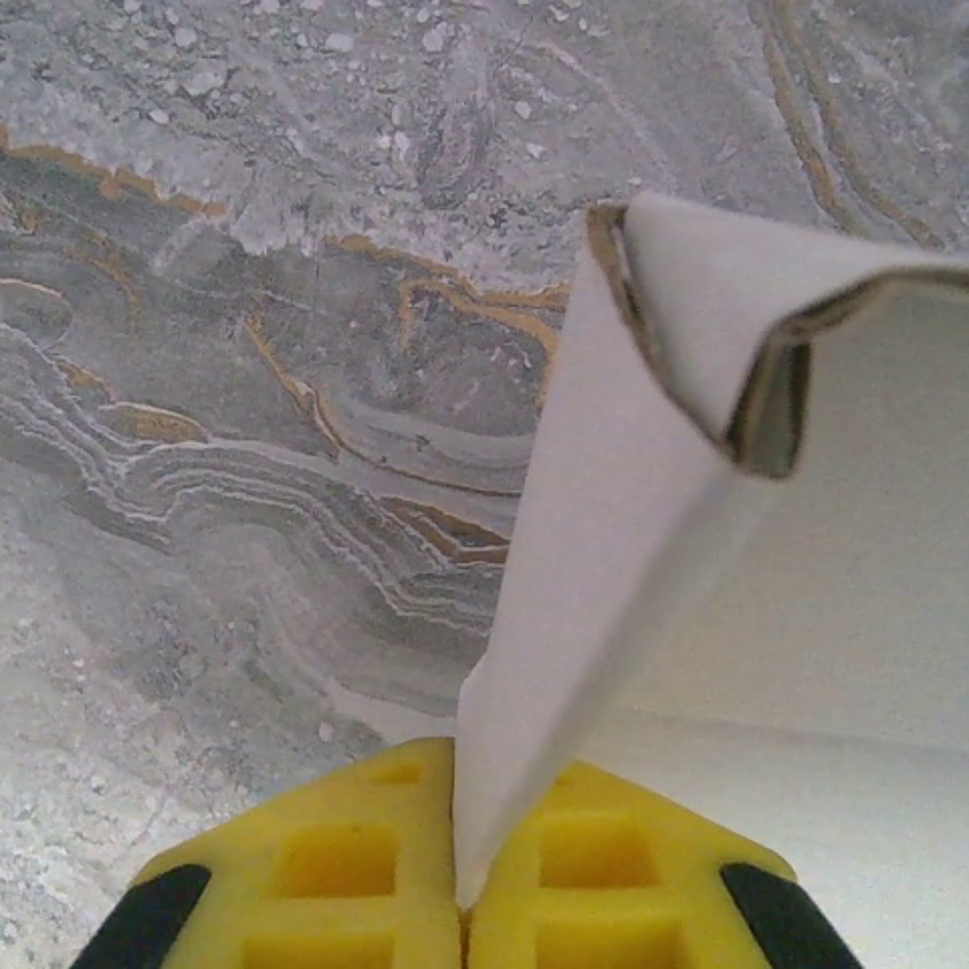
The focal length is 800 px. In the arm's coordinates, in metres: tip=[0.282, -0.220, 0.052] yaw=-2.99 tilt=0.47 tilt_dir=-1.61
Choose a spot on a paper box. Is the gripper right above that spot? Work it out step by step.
Paper box: pixel (790, 606)
Going straight down, the gripper lands at: (437, 700)
Gap right in the image ≈ 0.060 m
Gap up in the image ≈ 0.014 m
Image right, in the arm's axes = (cos(yaw), sin(yaw)) = (cos(-2.99), sin(-2.99)) = (-0.989, -0.151)
Image up, in the arm's axes = (-sin(yaw), cos(yaw)) = (0.151, -0.989)
Move = gap right × image right + gap up × image up = 0.060 × (-0.989, -0.151) + 0.014 × (0.151, -0.989) = (-0.057, -0.023) m
Target = tip + move = (0.282, -0.220) + (-0.057, -0.023) = (0.225, -0.243) m
Length of the move = √((-0.057)² + (-0.023)²) = 0.061 m
Lined up (within 0.02 m)? 0.061 ≥ 0.02, so no
